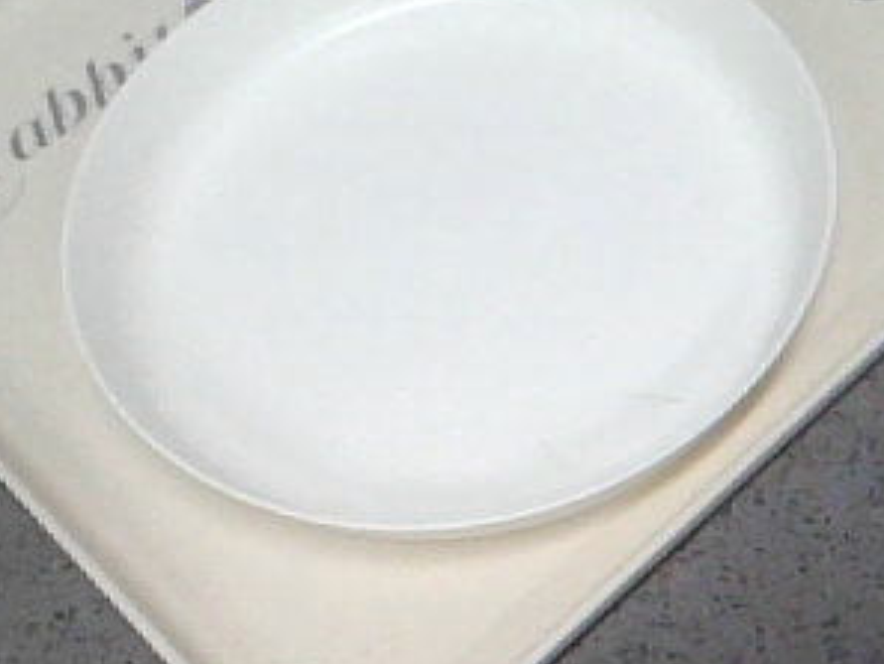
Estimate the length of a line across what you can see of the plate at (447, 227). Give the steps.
Physical size ≈ 18.3 cm
Edges: (66, 224), (831, 224)
Size in the image = 831 − 66 = 765 px
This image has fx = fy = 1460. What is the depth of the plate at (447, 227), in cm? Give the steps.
Distance from the camera = focal length × physical size / size in the image = 1460 × 18.3 / 765 = 34.9 cm
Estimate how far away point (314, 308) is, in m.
0.36
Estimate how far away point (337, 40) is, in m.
0.39
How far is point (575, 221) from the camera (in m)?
0.36
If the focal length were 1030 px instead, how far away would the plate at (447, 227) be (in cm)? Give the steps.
Distance from the camera = focal length × physical size / size in the image = 1030 × 18.3 / 765 = 24.6 cm
